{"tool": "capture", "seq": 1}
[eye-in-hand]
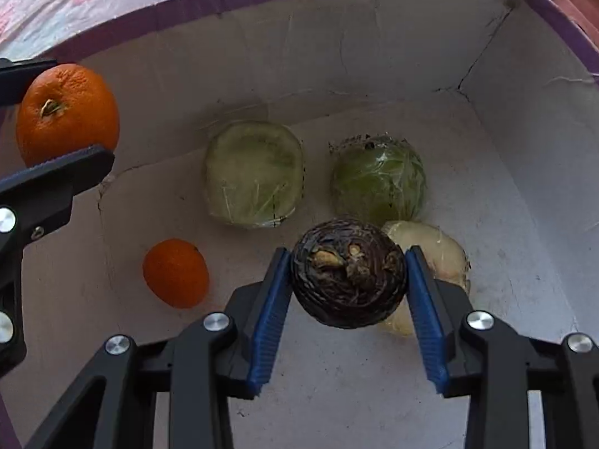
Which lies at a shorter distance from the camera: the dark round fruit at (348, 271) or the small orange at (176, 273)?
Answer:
the dark round fruit
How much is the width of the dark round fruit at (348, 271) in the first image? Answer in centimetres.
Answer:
4 centimetres
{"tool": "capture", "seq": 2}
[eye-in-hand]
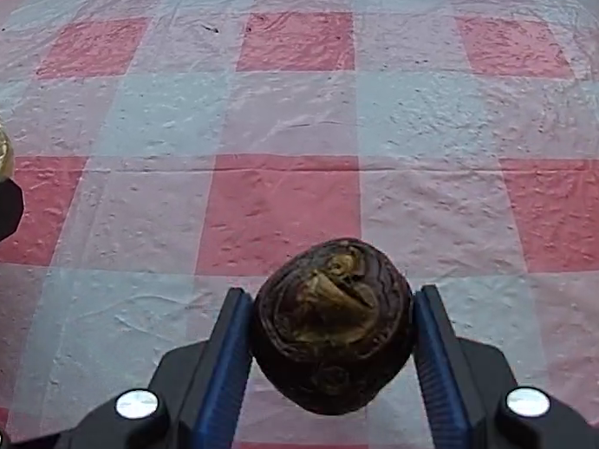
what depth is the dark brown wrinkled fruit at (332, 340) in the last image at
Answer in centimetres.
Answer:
11 centimetres
